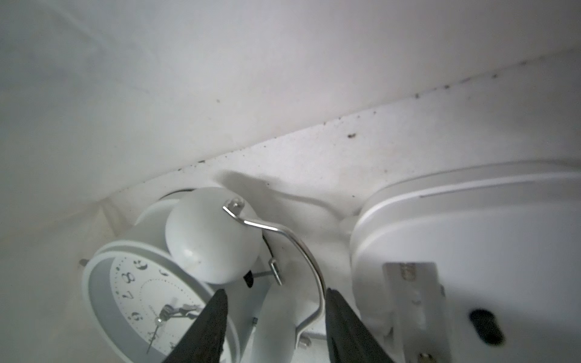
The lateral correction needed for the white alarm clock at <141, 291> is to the left.
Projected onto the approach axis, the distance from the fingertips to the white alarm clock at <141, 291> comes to 23 millimetres.
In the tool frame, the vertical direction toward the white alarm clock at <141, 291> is down.
